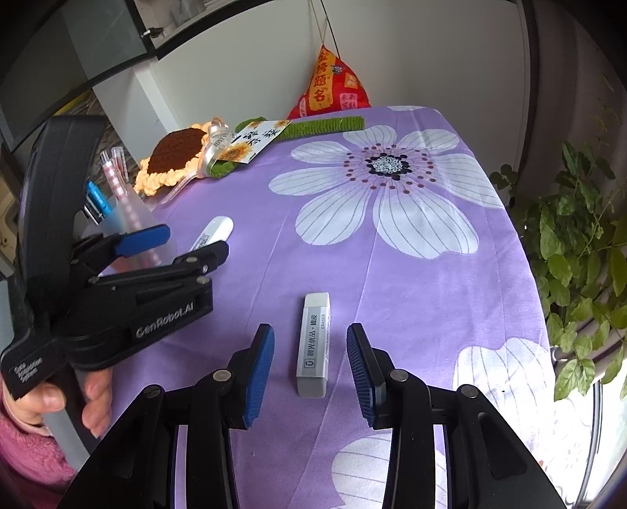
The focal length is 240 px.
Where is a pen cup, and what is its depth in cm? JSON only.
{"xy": [131, 214], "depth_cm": 17.2}
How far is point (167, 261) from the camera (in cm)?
20.9
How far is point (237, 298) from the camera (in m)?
0.179
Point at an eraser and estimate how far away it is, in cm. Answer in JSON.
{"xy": [312, 370], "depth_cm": 12.2}
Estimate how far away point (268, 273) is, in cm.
18.6
